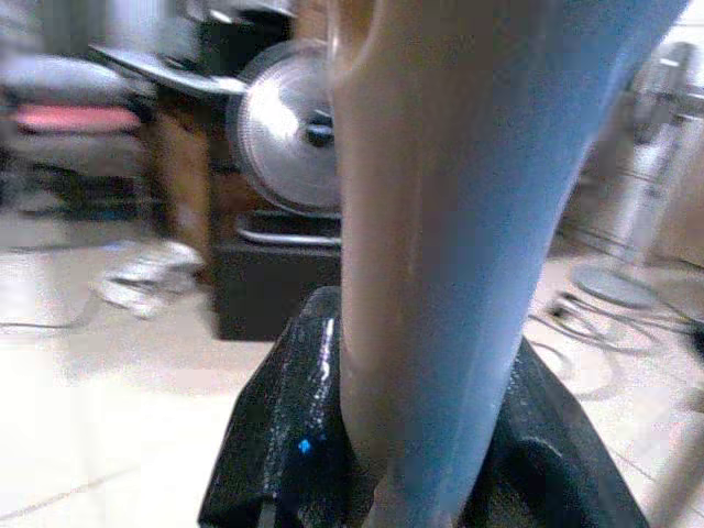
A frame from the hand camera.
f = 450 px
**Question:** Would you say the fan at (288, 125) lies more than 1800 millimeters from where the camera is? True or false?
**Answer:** false

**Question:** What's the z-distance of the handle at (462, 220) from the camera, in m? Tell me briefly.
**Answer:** Seen from the camera, the handle at (462, 220) lies at a depth of 0.05 meters.

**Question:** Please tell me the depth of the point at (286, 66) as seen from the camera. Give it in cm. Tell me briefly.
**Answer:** From where the picture was taken, the point at (286, 66) is about 108 centimeters away.

